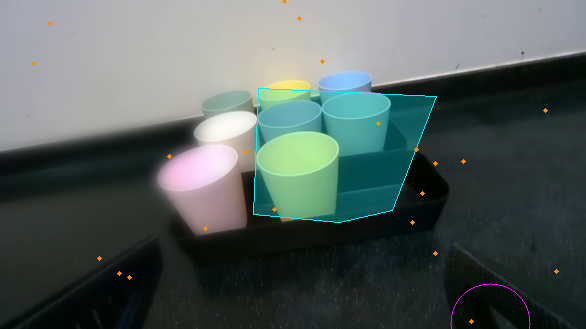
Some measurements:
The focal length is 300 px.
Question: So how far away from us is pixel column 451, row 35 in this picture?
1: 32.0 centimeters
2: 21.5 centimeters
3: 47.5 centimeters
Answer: 3

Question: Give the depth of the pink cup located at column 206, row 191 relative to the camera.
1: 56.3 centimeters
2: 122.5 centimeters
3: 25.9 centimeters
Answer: 3

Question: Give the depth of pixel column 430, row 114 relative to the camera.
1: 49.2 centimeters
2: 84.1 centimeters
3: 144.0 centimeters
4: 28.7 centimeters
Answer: 1

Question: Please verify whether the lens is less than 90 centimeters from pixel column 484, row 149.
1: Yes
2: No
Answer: 1

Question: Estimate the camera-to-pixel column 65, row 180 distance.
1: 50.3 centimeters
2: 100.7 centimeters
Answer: 1

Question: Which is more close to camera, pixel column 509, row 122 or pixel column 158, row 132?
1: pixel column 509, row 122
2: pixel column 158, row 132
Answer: 1

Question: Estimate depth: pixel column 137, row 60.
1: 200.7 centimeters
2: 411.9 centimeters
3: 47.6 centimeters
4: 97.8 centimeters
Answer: 3

